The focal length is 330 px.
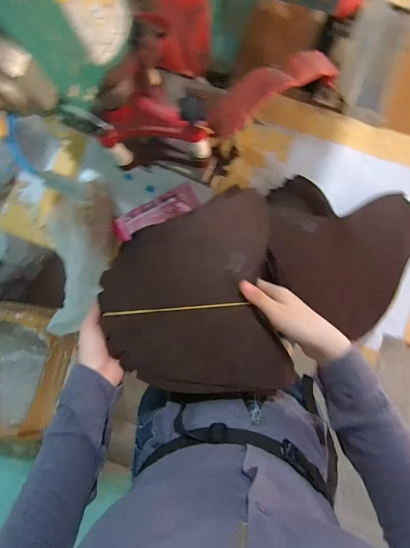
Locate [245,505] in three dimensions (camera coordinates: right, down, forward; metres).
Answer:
(0.031, 0.173, 0.249)

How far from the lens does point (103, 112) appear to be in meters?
0.43

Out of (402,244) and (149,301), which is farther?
(402,244)

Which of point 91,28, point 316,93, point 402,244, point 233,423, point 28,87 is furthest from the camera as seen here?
point 316,93

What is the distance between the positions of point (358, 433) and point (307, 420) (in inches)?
3.45

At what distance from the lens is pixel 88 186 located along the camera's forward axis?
2.002 feet

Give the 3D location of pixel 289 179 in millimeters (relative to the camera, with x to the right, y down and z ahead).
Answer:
(157, -177, 621)

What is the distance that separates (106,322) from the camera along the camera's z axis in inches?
16.44

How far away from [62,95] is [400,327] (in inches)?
24.48

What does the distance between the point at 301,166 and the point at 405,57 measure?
0.28 m

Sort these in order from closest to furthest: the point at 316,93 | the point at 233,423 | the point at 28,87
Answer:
the point at 28,87 → the point at 233,423 → the point at 316,93

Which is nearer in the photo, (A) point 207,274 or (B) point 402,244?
(A) point 207,274

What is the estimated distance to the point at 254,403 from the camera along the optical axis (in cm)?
43.6

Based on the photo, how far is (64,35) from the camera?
270mm

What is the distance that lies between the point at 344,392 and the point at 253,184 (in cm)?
39.7

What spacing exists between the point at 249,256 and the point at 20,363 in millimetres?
896

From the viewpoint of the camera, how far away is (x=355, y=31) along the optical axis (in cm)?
59.9

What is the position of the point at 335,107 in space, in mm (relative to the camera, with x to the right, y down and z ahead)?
(239, -306, 610)

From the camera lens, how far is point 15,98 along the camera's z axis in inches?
10.15

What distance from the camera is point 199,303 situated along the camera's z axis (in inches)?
16.56

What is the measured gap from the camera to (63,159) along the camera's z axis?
2.144 feet

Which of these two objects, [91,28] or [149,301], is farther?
[149,301]

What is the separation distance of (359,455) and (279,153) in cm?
49.5
